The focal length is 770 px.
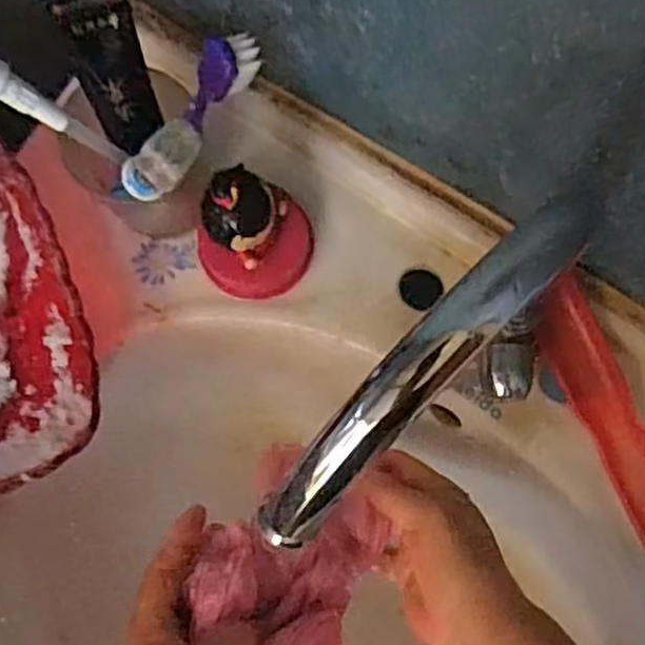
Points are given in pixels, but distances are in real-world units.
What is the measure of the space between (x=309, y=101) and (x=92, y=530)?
28.9cm

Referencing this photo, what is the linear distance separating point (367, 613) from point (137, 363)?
252 millimetres

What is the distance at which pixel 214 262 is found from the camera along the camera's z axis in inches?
19.19

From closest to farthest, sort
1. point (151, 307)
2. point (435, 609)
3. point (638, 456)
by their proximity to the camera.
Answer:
1. point (435, 609)
2. point (638, 456)
3. point (151, 307)

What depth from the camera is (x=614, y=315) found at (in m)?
0.45

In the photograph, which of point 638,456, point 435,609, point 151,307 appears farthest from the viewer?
point 151,307

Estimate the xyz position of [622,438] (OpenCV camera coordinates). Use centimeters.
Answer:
(17.7, 6.8, 43.9)

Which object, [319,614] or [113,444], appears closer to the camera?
[319,614]

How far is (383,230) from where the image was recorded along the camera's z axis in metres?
0.49

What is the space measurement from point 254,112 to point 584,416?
0.28 m

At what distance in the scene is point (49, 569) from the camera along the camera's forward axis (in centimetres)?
45.8

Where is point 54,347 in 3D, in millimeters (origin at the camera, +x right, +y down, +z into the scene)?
(-158, 17, 474)

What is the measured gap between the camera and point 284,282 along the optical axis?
19.25 inches

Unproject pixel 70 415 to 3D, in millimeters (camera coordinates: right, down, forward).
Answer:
(-147, 56, 462)

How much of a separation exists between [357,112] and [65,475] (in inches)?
10.71

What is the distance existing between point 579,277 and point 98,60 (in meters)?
0.27

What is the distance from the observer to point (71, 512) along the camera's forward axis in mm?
463

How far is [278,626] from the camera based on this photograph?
0.40m

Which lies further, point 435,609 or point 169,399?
point 169,399

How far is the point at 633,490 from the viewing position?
441 millimetres

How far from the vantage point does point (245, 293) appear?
1.600 ft

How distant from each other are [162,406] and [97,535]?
0.09 meters

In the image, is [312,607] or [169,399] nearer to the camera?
[312,607]
